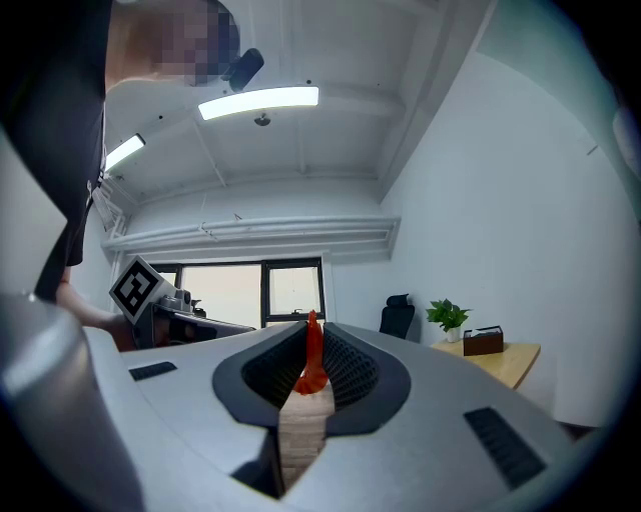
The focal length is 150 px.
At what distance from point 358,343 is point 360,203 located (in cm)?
258.0

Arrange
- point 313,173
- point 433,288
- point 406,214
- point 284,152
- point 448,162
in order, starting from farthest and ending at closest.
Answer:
1. point 313,173
2. point 284,152
3. point 406,214
4. point 433,288
5. point 448,162

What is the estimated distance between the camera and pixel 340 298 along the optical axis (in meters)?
2.030

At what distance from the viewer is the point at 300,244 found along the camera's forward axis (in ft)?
7.382

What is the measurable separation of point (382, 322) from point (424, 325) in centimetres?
54.9

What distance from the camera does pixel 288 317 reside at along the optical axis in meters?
2.167

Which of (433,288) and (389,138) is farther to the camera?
(389,138)

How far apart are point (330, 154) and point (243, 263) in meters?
2.373

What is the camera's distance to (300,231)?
2008mm

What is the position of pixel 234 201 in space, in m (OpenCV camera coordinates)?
(-1.401, -0.842, 2.281)

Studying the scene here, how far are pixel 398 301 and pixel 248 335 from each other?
2.062m

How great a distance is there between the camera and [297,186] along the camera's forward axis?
2454 mm

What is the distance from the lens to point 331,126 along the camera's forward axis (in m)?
1.852

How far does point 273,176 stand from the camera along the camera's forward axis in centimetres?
250.0

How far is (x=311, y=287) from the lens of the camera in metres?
2.374

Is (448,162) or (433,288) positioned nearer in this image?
(448,162)

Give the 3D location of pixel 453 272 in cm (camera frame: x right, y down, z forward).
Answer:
(121.3, 19.0, 108.1)

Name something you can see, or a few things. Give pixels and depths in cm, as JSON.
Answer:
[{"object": "shrimp", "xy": [311, 357], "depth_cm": 9.6}]
